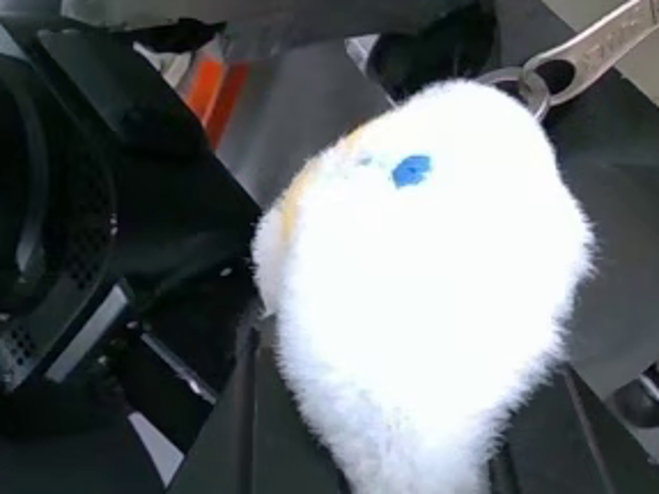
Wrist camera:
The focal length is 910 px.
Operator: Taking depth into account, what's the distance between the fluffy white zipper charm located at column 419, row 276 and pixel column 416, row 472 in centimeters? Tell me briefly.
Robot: My estimate is 1.5 cm.
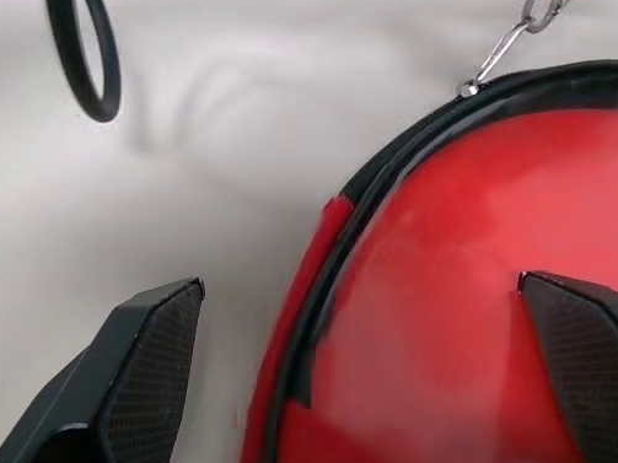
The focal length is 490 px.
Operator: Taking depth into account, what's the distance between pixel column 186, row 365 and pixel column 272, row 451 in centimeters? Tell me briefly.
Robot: My estimate is 2.1 cm.
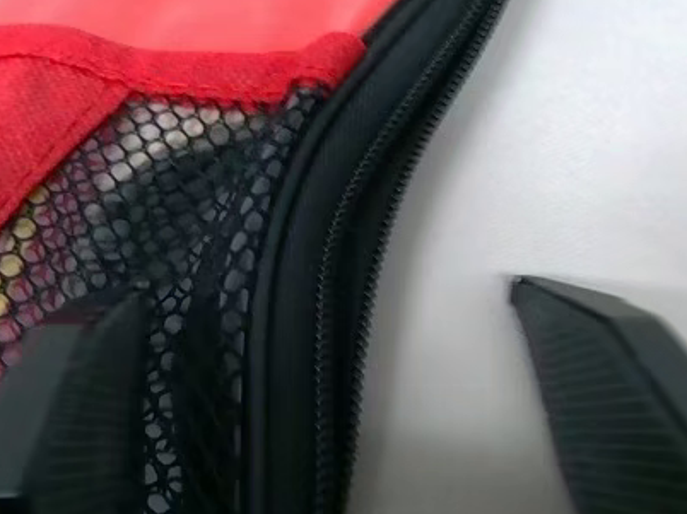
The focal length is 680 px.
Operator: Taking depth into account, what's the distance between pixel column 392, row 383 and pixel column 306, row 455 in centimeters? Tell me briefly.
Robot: My estimate is 2.4 cm.
